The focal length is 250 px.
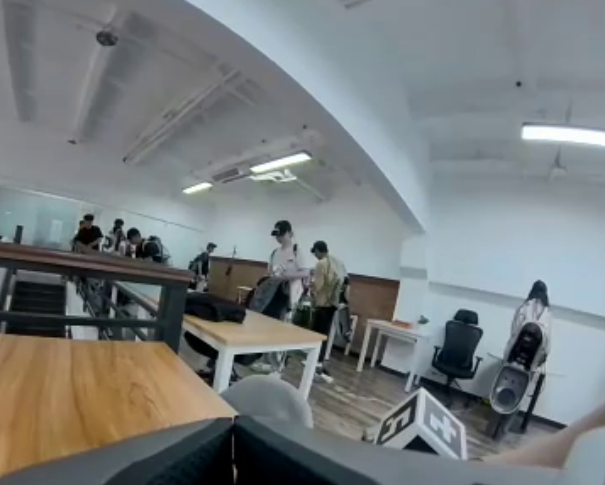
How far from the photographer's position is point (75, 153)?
4182mm

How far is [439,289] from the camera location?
11.920 ft

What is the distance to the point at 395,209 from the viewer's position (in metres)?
3.13

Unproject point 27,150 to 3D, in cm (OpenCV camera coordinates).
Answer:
(-538.8, -233.2, 336.5)

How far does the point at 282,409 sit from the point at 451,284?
3.70 metres

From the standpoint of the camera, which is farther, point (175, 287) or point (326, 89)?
point (326, 89)

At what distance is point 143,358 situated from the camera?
52.1cm

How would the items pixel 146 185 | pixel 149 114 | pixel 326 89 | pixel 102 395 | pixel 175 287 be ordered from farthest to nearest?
pixel 146 185 > pixel 149 114 > pixel 326 89 > pixel 175 287 > pixel 102 395

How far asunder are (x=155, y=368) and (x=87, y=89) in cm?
443.3

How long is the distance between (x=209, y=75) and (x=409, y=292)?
394.9cm

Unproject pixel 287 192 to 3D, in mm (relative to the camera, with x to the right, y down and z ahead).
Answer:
(-309, -1079, 5598)

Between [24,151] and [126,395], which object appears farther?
[24,151]

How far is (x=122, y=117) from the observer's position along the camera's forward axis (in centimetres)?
381.3

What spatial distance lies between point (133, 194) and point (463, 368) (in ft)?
22.64

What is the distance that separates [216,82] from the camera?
115.86 inches

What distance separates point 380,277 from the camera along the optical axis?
425.6 centimetres

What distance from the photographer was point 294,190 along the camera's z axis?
554.2 cm

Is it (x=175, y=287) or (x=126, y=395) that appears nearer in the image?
(x=126, y=395)

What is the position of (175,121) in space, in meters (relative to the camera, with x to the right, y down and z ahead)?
(-1.899, -2.030, 3.671)

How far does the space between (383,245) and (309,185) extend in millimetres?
1697

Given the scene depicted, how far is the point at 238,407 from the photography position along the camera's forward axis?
53.2cm

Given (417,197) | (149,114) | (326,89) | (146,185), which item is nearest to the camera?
(326,89)

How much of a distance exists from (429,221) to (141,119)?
5.04 m
